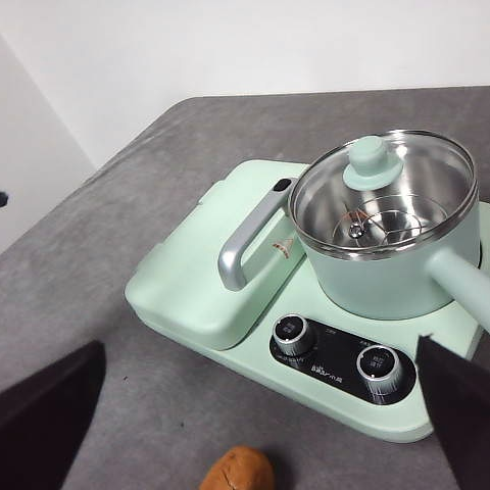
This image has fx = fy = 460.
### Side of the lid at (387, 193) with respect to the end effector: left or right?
right

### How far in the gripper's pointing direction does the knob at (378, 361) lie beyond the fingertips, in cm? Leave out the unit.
19.7

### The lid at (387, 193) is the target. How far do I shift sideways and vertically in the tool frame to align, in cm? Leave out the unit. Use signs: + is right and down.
(10.7, 2.9)

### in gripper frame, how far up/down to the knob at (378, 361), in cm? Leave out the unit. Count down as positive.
14.4

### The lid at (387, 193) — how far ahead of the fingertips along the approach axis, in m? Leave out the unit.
0.273

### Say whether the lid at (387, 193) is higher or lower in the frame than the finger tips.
Higher.

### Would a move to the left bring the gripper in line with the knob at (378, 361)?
No.

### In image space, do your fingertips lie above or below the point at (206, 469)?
Above.

